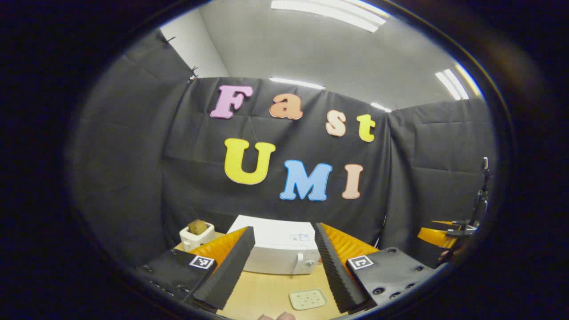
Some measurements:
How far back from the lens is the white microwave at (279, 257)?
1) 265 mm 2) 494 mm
2) 494 mm

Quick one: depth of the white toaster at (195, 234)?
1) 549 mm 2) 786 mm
1) 549 mm

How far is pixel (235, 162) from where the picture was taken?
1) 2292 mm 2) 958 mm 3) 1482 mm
2) 958 mm

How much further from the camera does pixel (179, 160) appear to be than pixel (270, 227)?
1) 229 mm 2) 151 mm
2) 151 mm

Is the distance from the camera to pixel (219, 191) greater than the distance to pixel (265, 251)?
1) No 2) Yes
2) Yes

